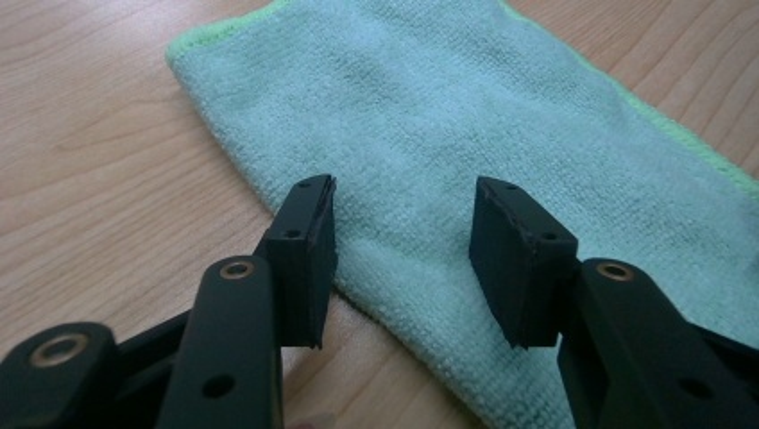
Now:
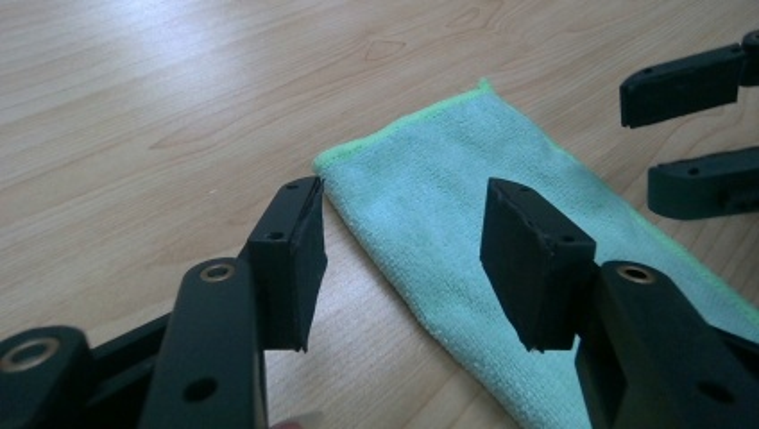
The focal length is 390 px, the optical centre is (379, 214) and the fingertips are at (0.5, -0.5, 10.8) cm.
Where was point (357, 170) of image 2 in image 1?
[227, 61]
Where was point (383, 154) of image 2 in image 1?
[267, 37]
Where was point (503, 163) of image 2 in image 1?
[441, 40]
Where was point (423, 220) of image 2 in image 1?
[319, 123]
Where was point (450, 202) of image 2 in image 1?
[363, 96]
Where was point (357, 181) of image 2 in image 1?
[225, 75]
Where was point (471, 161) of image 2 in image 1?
[395, 41]
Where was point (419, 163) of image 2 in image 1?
[320, 47]
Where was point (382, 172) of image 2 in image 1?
[266, 63]
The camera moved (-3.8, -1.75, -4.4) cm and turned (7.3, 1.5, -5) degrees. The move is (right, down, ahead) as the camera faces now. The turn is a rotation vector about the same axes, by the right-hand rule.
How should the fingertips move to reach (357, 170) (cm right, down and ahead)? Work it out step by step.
Same point in image 1: (227, 61)
Lens distortion: small
With the camera's turn undone = (227, 61) rotated by (-7.3, -1.5, 5) degrees = (233, 102)
Disparity in x = 233 − 357 = -124 px
Pixels from centre = 233 − 379 = -146 px
Depth = (focal length × move right − pixels from centre × move ahead) / disparity = (390 × (-3.8) − (-146) × (-4.4)) / (-124) = (-1482 − 642.4) / (-124) = -2124.4 / (-124) = 17.1 cm
Right of the camera = (x − centre x) × depth / focal length = (357 − 379) × 17.1 / 390 = -1.0 cm
Down from the camera = (y − centre y) × depth / focal length = (170 − 214) × 17.1 / 390 = -1.9 cm
Offset = (right, down, depth) − fingertips = (-1.0, -1.9, 17.1) − (0.5, -0.5, 10.8) = (-1.5, -1.4, 6.3) cm
Between the fingers? no
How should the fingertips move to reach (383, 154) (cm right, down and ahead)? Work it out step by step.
Same point in image 1: (267, 37)
Lens distortion: small
With the camera's turn undone = (267, 37) rotated by (-7.3, -1.5, 5) degrees = (275, 84)
Disparity in x = 275 − 383 = -108 px
Pixels from centre = 275 − 379 = -104 px
Depth = (focal length × move right − pixels from centre × move ahead) / disparity = (390 × (-3.8) − (-104) × (-4.4)) / (-108) = (-1482 − 457.6) / (-108) = -1939.6 / (-108) = 18.0 cm
Right of the camera = (x − centre x) × depth / focal length = (383 − 379) × 18.0 / 390 = 0.2 cm
Down from the camera = (y − centre y) × depth / focal length = (154 − 214) × 18.0 / 390 = -2.8 cm
Offset = (right, down, depth) − fingertips = (0.2, -2.8, 18.0) − (0.5, -0.5, 10.8) = (-0.3, -2.3, 7.2) cm
Between the fingers? no
